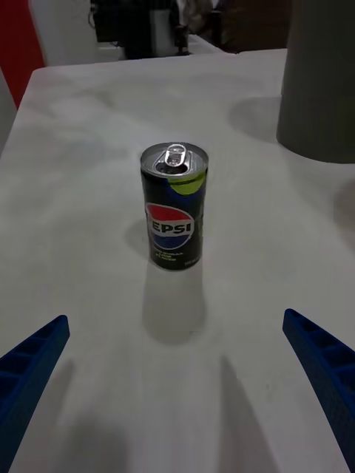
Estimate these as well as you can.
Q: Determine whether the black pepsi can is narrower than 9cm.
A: yes
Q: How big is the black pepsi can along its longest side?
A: ~10.7cm
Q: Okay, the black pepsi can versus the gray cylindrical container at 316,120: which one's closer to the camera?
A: the black pepsi can
